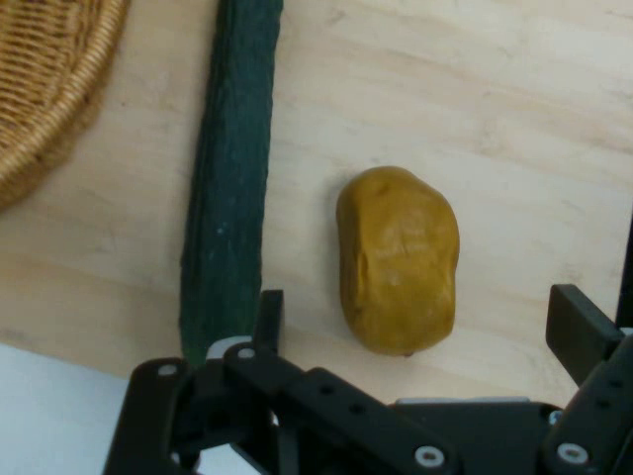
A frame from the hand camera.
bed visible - N
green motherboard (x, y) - can't see any green motherboard
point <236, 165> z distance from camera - 30 cm
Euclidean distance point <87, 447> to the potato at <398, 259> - 18 cm
